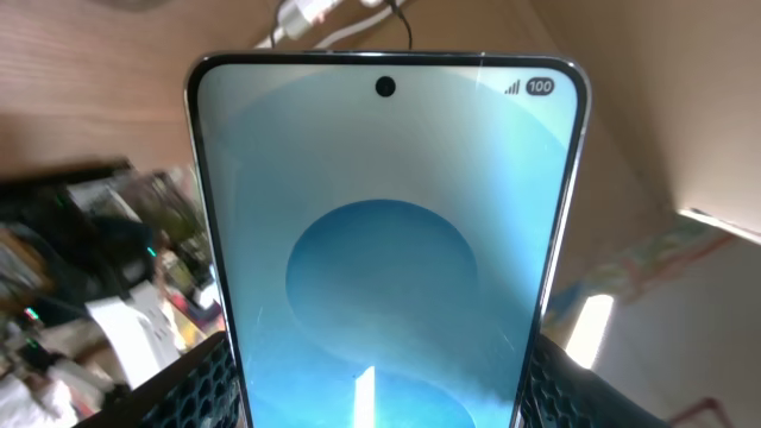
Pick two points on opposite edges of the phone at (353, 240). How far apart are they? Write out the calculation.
Actual size ~ 7.0 cm
Edge pixels: (212, 240), (559, 240)
Apparent size = 559 - 212 = 347 px
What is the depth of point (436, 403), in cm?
9.4
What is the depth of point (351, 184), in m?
0.073
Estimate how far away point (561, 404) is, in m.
0.074
